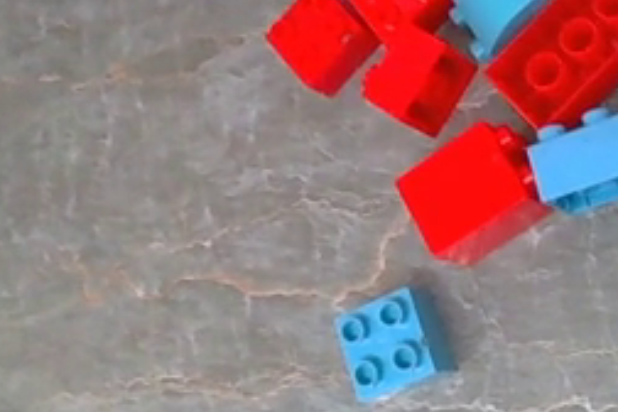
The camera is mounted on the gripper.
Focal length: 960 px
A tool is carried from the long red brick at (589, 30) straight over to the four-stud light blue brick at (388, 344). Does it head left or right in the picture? Left.
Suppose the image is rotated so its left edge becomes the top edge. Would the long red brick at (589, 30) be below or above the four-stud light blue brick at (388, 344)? Below.
